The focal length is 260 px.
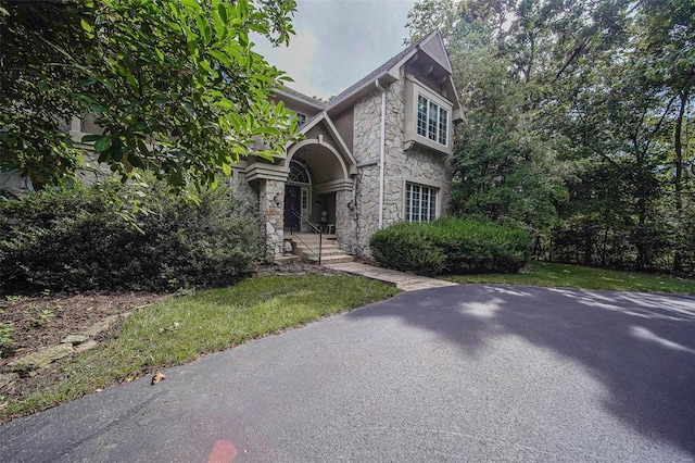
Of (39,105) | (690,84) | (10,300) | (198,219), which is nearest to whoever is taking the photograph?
(39,105)

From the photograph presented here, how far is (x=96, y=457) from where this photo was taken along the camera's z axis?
158 cm

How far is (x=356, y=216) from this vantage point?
10.5 meters

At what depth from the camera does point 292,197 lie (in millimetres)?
11719

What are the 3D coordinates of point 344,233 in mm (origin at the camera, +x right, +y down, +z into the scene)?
(-111, 66, 10633)

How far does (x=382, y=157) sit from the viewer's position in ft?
30.9

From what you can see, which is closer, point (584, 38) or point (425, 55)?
point (425, 55)

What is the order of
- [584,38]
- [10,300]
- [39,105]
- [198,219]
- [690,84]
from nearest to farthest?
[39,105], [10,300], [198,219], [690,84], [584,38]

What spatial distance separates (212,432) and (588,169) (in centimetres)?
1438

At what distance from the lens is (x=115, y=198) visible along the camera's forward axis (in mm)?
2668

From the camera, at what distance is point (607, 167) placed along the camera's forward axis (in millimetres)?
11156

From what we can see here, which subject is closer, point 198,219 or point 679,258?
point 198,219

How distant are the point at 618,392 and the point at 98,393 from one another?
4.46m

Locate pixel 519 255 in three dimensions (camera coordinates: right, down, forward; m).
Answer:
(5.60, 0.80, 8.50)

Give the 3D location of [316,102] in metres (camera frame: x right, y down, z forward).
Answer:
(-1.44, -5.98, 12.14)

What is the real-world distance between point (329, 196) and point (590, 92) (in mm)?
11939

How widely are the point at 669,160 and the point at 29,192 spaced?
19.1 m

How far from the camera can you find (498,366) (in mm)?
2684

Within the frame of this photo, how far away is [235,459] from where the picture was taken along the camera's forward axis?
62.2 inches

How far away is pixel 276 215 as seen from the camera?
8.43 meters

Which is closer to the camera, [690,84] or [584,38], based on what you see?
[690,84]

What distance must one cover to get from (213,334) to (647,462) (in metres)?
3.83

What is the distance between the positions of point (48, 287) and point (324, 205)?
934cm
